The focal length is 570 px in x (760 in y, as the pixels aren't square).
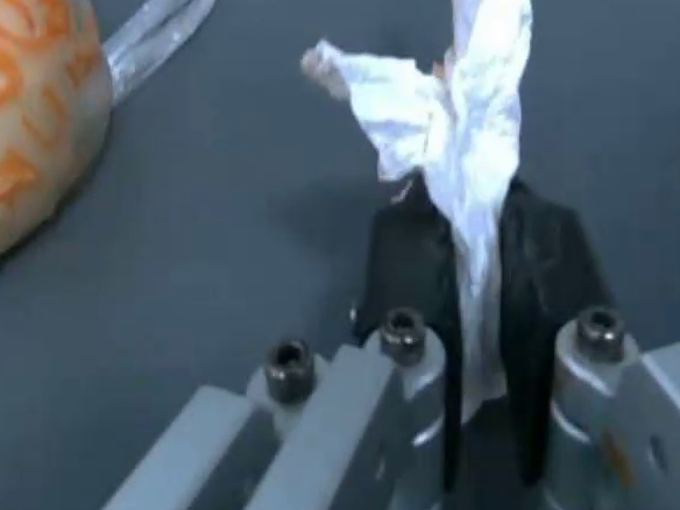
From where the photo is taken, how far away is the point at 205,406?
81 mm

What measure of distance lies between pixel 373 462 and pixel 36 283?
0.087 m

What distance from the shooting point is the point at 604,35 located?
0.536ft

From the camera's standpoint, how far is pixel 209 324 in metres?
0.124

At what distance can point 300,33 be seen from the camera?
16.5cm

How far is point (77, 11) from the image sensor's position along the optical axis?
0.416 ft

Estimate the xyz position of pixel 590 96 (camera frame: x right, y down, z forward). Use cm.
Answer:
(7.2, -3.4, 15.2)

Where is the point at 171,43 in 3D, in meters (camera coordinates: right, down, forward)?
(-0.046, -0.044, 0.161)

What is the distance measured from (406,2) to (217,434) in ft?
0.415

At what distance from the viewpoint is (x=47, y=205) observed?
126mm

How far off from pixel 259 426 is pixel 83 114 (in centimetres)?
7.3

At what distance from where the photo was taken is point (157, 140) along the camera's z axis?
147mm

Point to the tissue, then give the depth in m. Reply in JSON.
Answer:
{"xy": [467, 119], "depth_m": 0.113}

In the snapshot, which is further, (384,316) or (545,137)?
(545,137)

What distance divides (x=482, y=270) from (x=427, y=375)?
0.031 m

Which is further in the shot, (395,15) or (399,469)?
(395,15)

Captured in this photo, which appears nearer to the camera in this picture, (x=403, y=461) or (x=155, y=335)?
(x=403, y=461)

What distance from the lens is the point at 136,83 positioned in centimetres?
15.6
